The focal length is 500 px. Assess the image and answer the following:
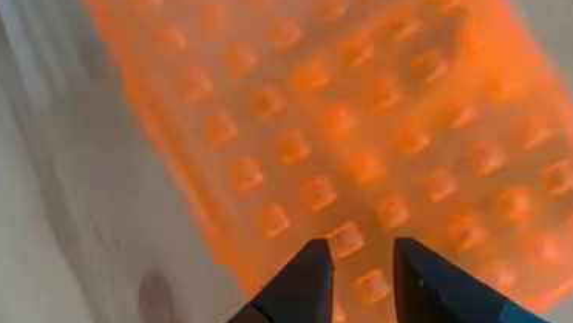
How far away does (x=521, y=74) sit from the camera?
0.15 m

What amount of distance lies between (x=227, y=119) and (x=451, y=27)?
0.254 ft

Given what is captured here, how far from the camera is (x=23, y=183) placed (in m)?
0.24

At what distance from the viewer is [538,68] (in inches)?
6.00

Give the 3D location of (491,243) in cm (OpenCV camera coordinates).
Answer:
(6.4, 2.5, 15.0)

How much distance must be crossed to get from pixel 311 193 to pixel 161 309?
0.11 metres

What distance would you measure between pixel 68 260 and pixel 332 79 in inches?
6.22

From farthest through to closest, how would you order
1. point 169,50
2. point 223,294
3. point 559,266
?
point 223,294
point 169,50
point 559,266

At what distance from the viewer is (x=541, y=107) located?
15.1 cm

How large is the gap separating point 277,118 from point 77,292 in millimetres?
142

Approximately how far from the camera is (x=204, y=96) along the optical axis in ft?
0.55

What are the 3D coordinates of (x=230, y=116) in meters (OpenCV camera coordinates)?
(-0.018, -0.015, 0.166)

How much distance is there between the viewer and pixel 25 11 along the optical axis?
9.87 inches

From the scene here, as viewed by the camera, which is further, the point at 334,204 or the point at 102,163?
the point at 102,163

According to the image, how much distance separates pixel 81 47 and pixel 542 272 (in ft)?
0.72

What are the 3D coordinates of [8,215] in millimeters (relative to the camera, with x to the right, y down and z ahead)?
(-131, 26, 244)

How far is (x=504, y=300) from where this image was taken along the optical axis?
0.07 metres

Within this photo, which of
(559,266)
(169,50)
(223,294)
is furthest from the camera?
(223,294)

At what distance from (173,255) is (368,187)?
0.12 m

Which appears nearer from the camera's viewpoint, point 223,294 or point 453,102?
point 453,102

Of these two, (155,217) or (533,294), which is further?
(155,217)

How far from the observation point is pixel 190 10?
0.557ft

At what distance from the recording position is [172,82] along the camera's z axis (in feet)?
0.56
